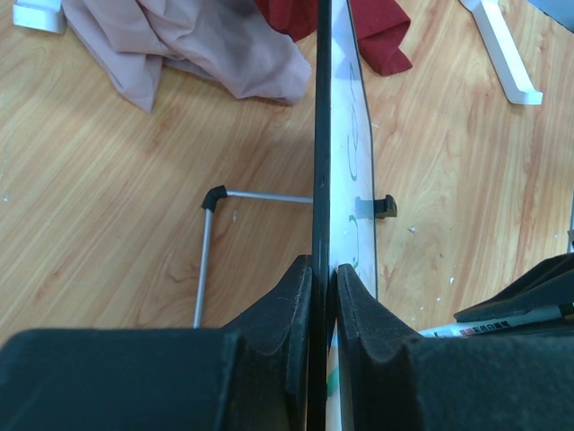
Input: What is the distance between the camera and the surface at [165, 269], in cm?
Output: 30.9
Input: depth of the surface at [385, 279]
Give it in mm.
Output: 352
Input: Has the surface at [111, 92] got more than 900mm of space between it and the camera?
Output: No
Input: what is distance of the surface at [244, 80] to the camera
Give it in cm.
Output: 36.2
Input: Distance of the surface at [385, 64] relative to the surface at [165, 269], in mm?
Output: 315
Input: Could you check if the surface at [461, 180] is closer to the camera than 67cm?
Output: Yes
